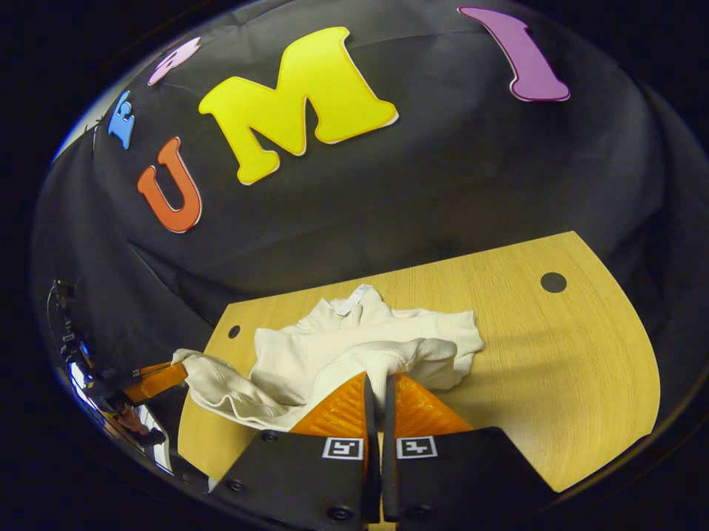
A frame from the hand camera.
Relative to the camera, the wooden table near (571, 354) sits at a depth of 227 millimetres.
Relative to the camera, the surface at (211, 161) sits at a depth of 431 millimetres.
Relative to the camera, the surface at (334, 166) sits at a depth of 421 millimetres.
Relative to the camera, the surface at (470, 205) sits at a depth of 432 millimetres.
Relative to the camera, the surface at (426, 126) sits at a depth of 335 millimetres.
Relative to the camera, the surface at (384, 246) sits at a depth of 546 millimetres.
